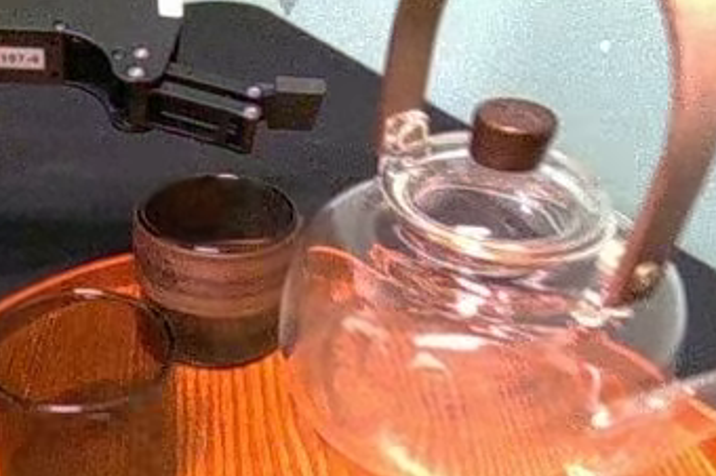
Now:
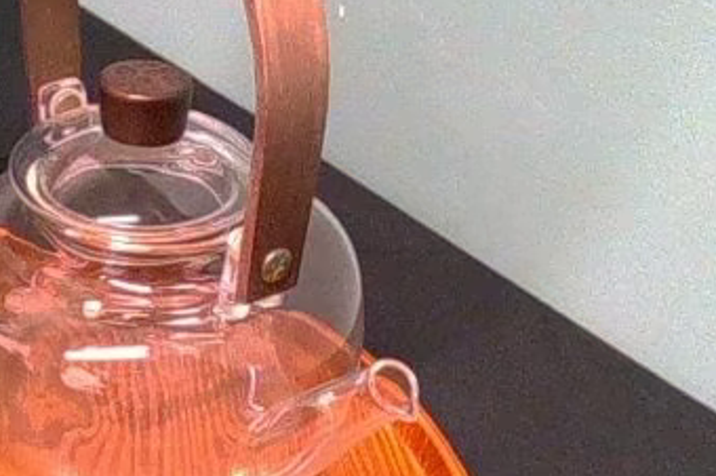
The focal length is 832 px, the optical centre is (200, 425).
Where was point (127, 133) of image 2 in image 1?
[495, 159]
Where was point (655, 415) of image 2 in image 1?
out of view
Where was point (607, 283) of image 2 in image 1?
out of view
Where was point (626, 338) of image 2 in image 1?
out of view
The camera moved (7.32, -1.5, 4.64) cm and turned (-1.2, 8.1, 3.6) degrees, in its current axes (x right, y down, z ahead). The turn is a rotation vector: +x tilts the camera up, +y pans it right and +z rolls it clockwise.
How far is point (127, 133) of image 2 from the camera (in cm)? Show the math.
Same point in image 1: (495, 159)
Lens distortion: small
Corrected for the turn = (495, 159) rotated by (1.2, -8.1, -3.6) degrees = (353, 136)
Parallax in x = 353 - 127 = 226 px
Pixels from centre = 353 - 200 = 153 px
Depth = (focal length * move right - pixels from centre * move ahead) / parallax = (832 * 7.32 - 153 * 4.64) / 226 = (6090.24 - 709.92) / 226 = 5380.32 / 226 = 23.8 cm
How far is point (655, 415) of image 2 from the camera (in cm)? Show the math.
Same point in image 1: out of view, so can't triangulate
Depth by eye ~ 31.8 cm
